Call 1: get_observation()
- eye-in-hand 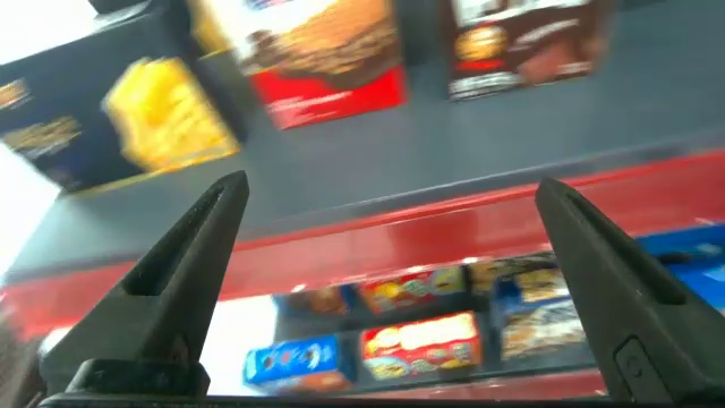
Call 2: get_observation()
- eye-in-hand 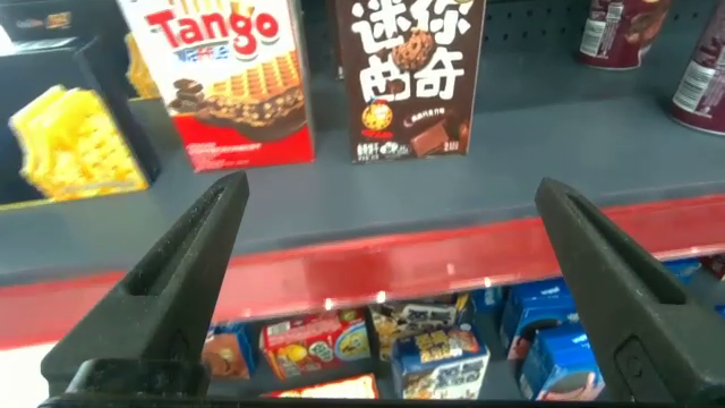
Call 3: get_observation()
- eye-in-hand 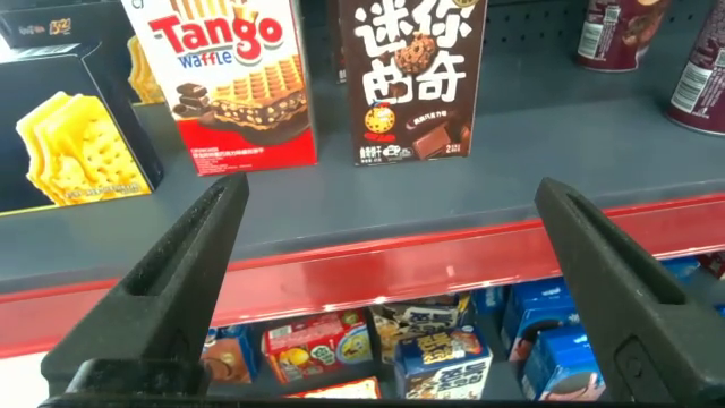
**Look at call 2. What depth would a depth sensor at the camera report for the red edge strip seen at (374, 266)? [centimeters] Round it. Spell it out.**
Twenty-three centimetres

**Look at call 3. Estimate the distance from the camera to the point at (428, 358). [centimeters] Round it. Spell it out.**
Forty-five centimetres

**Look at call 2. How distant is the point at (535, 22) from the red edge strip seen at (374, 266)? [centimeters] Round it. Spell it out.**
Forty centimetres

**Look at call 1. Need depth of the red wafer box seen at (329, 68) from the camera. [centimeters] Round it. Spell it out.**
Twenty-four centimetres

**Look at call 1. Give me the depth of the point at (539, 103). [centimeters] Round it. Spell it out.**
Twenty-three centimetres

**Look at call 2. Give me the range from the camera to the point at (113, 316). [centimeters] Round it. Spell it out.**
Seven centimetres

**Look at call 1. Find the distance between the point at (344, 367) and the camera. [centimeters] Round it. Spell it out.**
Fifty-four centimetres

